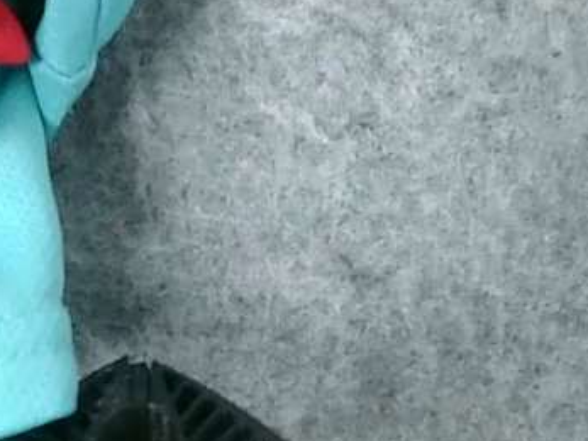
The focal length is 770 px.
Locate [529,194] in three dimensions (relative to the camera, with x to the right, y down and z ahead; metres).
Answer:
(0.043, -0.005, 0.151)

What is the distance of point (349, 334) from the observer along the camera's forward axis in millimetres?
142

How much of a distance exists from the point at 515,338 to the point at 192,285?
0.06 metres

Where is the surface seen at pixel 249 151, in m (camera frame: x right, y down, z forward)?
(-0.008, -0.013, 0.146)

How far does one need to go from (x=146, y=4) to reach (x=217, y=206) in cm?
4.1

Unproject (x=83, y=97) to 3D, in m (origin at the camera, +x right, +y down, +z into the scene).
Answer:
(-0.039, -0.023, 0.143)

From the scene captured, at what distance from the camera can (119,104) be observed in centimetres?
14.4

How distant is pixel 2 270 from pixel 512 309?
0.09 meters

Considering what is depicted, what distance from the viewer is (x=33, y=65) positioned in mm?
115

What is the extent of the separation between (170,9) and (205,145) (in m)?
0.03

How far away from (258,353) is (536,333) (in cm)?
5.1

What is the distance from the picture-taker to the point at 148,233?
0.14 metres

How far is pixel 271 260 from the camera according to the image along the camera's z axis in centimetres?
14.3

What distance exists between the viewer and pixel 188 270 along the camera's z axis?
140 mm

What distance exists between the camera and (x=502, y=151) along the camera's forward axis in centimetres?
15.2

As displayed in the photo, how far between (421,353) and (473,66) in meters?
0.06

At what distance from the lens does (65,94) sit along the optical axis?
0.391 ft

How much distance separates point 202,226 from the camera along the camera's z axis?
0.466 ft
